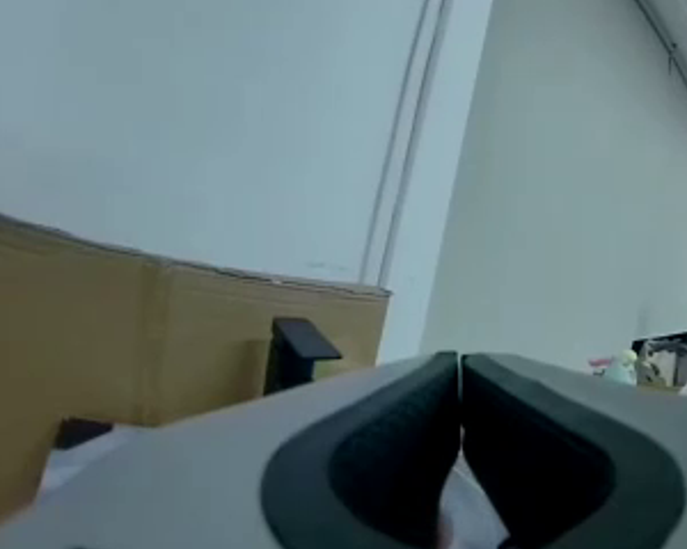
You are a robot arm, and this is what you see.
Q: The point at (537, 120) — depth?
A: 883 millimeters
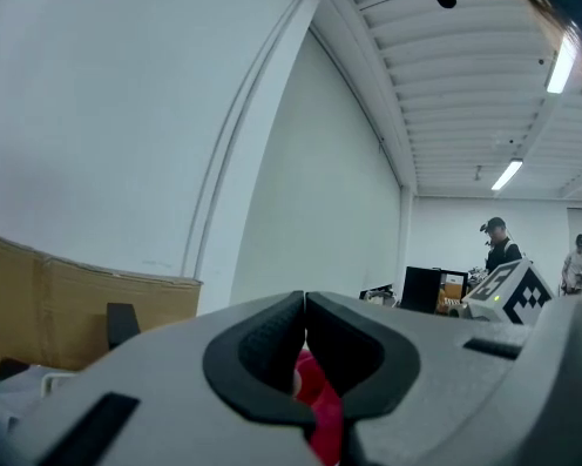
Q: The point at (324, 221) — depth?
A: 1165 millimeters
